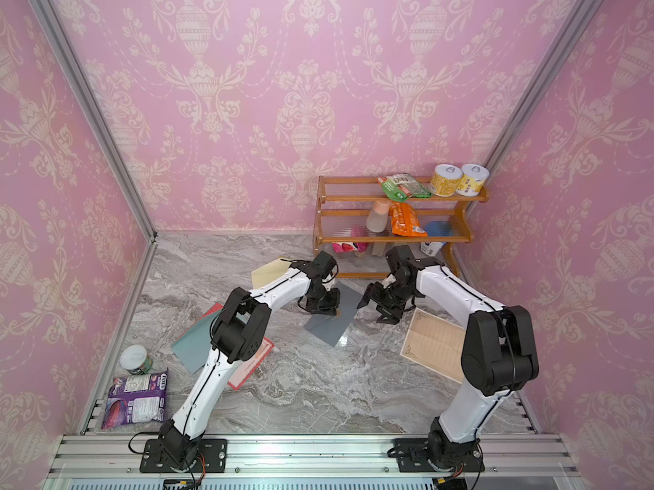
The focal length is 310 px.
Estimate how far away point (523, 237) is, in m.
0.902
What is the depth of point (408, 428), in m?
0.795
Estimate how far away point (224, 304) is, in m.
1.025
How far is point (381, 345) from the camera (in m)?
0.937
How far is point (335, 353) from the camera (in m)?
0.919
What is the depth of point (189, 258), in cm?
115.2
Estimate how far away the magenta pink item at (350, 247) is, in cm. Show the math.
Edge pixels: (333, 247), (367, 247)
True size: about 11.6 cm
Apparent size = 367 - 333 = 34 px
Depth = focal length * true size / apparent size = 310 * 11.6 / 34 = 105.8 cm
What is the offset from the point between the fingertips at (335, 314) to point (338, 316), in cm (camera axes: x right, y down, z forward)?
1.0, 0.6, 0.4
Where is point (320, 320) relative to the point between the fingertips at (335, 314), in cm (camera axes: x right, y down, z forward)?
-5.0, 1.8, -1.1
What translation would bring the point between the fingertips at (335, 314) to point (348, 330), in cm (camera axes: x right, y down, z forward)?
3.4, 4.6, -2.9
